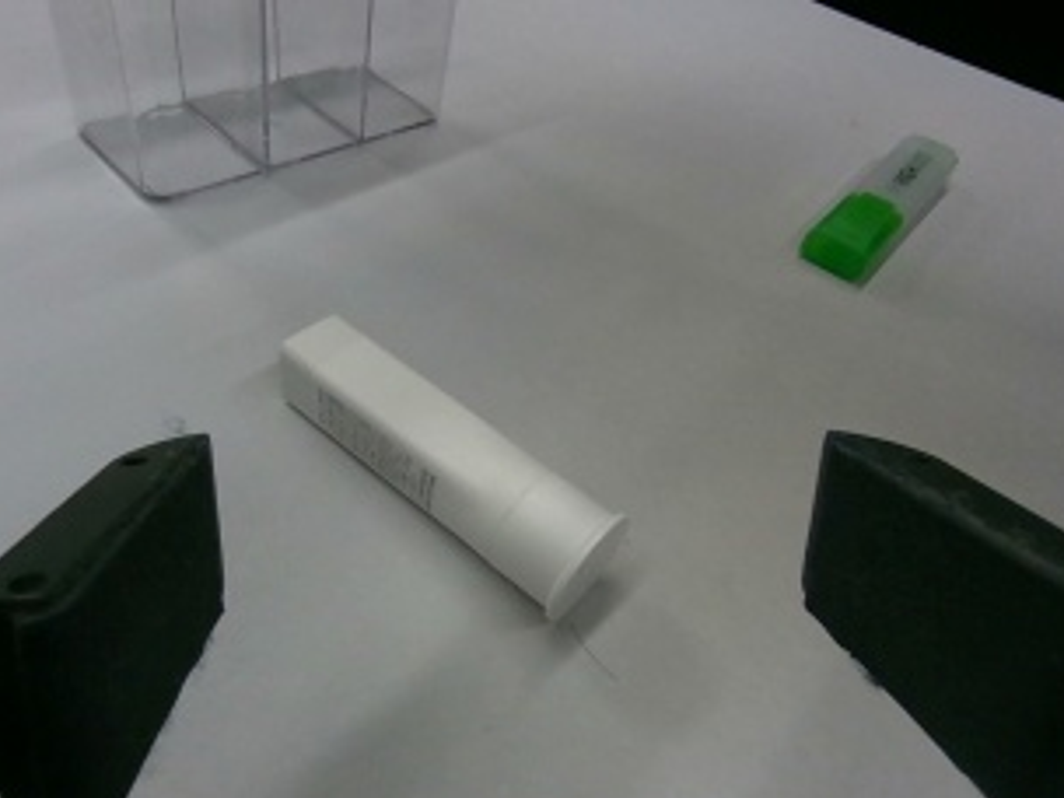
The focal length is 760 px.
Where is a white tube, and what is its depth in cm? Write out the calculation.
Pixel: (449, 463)
Endpoints: (410, 500), (479, 416)
Span in the image = sqrt((479 - 410)^2 + (500 - 416)^2) = 109 px
Real span ≈ 2.4 cm
Distance from the camera = focal length * real span / span in the image = 760 * 2.4 / 109 = 16.7 cm
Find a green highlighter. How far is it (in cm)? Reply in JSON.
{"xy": [876, 211], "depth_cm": 27.9}
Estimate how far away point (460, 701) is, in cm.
14.7
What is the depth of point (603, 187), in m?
0.293
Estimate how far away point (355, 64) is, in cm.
26.0
